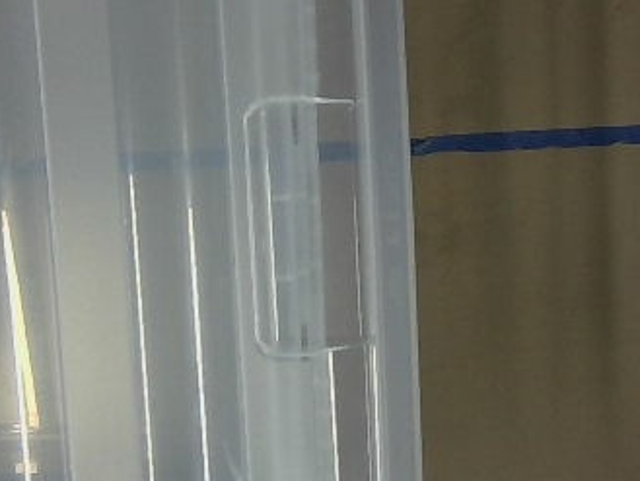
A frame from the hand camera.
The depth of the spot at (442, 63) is 469 millimeters.
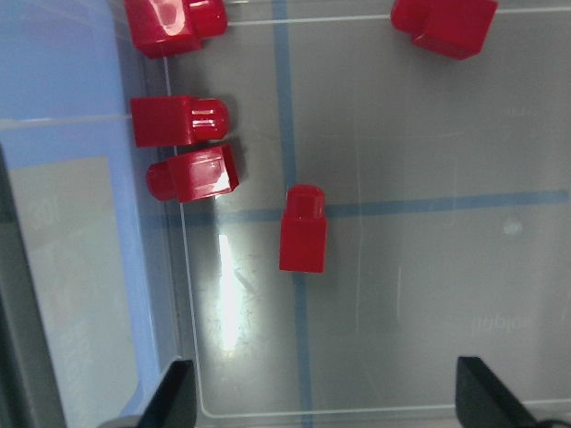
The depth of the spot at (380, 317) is 339 millimeters.
